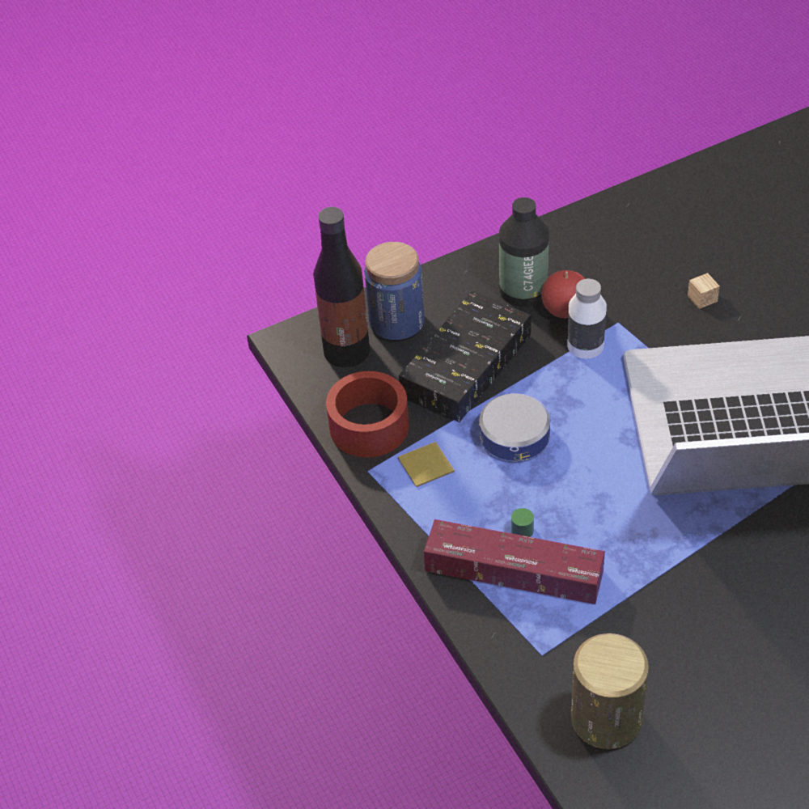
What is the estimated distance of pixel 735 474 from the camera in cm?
176.1

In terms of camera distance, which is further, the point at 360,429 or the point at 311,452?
the point at 311,452

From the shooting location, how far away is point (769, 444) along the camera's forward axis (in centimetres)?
163.4

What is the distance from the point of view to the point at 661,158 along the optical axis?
3199 millimetres

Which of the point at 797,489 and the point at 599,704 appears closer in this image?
the point at 599,704

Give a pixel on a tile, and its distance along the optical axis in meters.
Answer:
[425,464], 1.879 meters

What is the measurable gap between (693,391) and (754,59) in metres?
1.698

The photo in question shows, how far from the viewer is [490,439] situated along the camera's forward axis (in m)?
1.863

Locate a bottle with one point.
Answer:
[586,320]

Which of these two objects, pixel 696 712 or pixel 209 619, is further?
pixel 209 619

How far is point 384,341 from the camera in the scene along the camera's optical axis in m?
2.025

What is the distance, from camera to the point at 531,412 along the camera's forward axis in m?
1.882

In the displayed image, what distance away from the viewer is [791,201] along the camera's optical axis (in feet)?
7.091

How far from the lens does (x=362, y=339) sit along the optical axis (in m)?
1.975

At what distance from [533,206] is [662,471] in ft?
1.366

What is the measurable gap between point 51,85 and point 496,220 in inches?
42.88

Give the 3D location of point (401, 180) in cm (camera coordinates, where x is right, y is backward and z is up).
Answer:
(-0.6, -319.7, 45.8)

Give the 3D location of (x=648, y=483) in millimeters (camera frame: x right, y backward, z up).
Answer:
(286, -1841, -93)

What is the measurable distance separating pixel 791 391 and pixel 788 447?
27.5 cm
